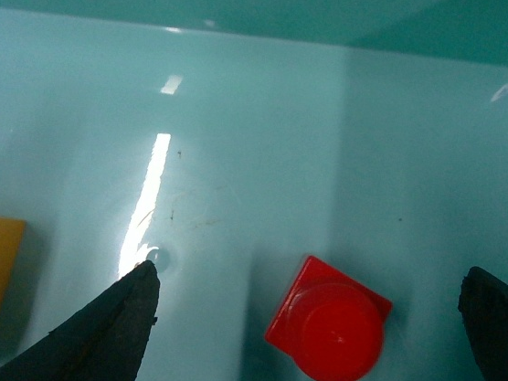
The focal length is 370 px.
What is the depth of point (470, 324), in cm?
9.4
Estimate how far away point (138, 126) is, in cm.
17.1
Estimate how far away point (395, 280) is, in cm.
15.5
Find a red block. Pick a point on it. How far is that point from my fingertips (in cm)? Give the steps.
Where the fingertips would meet: pixel (305, 276), depth ~ 10.1 cm
Red block: pixel (328, 334), depth ~ 10.0 cm
Forward = object depth - fingertip depth = 10.0 - 10.1 = -0.1 cm
Right of the fingertips ~ 0.6 cm
Down from the fingertips ~ 1.6 cm
Distance = sqrt(forward**2 + right**2 + down**2) = sqrt((-0.1)**2 + 0.6**2 + 1.6**2) = 1.7 cm
